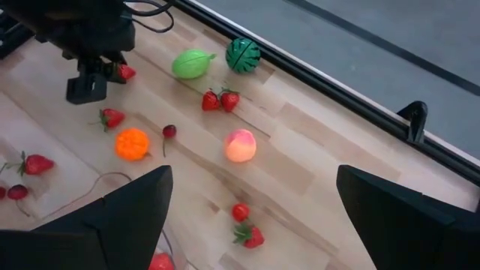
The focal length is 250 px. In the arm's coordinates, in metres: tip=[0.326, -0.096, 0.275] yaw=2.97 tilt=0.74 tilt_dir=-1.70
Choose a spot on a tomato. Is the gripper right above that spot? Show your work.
Tomato: pixel (241, 211)
Going straight down, the gripper lands at: (253, 216)
Gap right in the image ≈ -0.018 m
Gap up in the image ≈ 0.006 m
Image right, in the arm's axes = (cos(yaw), sin(yaw)) = (cos(2.97), sin(2.97)) = (-0.985, 0.171)
Image up, in the arm's axes = (-sin(yaw), cos(yaw)) = (-0.171, -0.985)
Move = gap right · image right + gap up · image up = -0.018 · (-0.985, 0.171) + 0.006 · (-0.171, -0.985) = (0.017, -0.009) m
Goal = tip + move = (0.326, -0.096) + (0.017, -0.009) = (0.343, -0.105) m
Distance to move = √(0.017² + (-0.009)²) = 0.019 m
Lined up (within 0.02 m)? 0.019 < 0.02, so yes
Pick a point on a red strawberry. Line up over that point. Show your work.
Red strawberry: pixel (211, 103)
Going straight down, the gripper lands at: (253, 216)
Gap right in the image ≈ -0.070 m
Gap up in the image ≈ 0.182 m
Image right, in the arm's axes = (cos(yaw), sin(yaw)) = (cos(2.97), sin(2.97)) = (-0.985, 0.171)
Image up, in the arm's axes = (-sin(yaw), cos(yaw)) = (-0.171, -0.985)
Move = gap right · image right + gap up · image up = -0.070 · (-0.985, 0.171) + 0.182 · (-0.171, -0.985) = (0.038, -0.191) m
Goal = tip + move = (0.326, -0.096) + (0.038, -0.191) = (0.364, -0.287) m
Distance to move = √(0.038² + (-0.191)²) = 0.195 m
Already lined up (within 0.02 m)? 0.195 ≥ 0.02, so no
